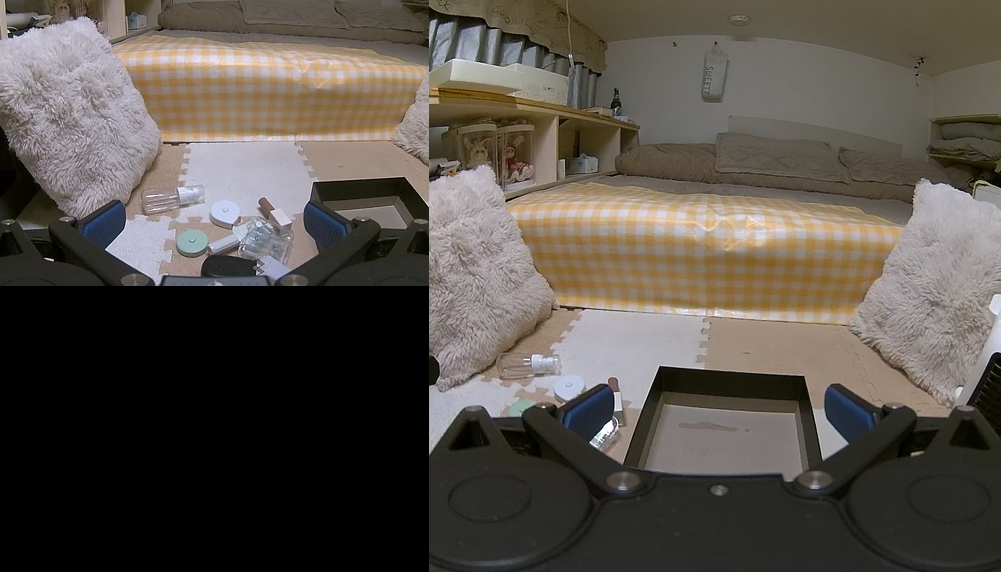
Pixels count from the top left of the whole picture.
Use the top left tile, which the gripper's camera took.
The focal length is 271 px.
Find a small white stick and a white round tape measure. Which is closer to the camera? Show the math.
Small white stick: at (223, 244), depth ≈ 37.2 cm
White round tape measure: at (225, 213), depth ≈ 44.2 cm
Compare the depths: 37.2 < 44.2
Answer: small white stick
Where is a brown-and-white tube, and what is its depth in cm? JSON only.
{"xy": [274, 211], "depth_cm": 42.1}
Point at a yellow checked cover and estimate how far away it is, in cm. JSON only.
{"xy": [270, 89], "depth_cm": 61.6}
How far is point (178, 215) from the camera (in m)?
0.464
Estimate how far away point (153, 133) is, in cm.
58.9
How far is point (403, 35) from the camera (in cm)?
150.5
